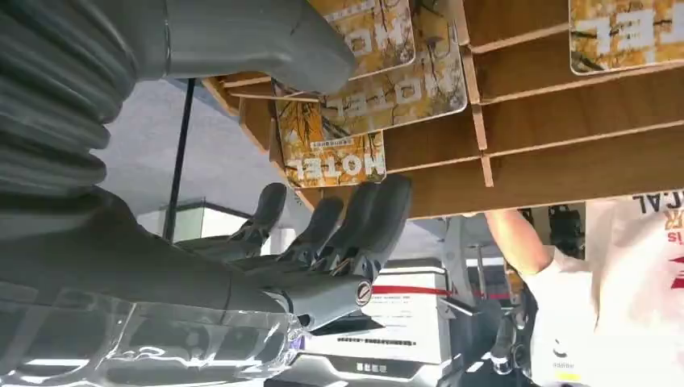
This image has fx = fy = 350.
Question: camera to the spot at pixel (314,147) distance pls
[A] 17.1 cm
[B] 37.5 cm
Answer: A

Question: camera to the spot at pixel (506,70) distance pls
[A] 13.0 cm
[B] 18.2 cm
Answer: A

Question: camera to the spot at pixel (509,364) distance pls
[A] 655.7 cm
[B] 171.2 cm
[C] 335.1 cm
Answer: B

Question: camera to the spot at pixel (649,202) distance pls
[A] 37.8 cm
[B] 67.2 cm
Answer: B

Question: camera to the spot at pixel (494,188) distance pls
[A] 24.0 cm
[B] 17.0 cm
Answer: B

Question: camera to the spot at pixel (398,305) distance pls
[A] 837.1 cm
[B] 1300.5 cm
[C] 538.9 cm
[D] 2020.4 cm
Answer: C

